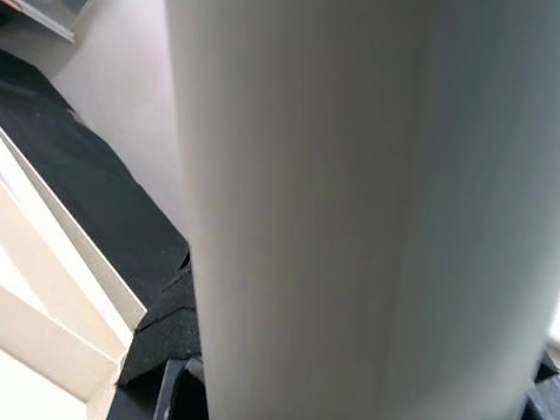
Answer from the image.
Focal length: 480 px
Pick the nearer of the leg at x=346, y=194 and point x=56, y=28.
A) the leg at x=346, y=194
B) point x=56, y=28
A

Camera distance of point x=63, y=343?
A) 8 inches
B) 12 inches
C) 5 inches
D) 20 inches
B

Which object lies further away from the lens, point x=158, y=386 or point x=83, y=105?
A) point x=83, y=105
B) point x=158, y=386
A

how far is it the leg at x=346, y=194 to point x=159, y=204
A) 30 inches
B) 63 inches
A

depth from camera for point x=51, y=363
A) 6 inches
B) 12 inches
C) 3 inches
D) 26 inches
B

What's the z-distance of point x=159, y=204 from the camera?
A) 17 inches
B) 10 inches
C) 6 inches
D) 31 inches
D

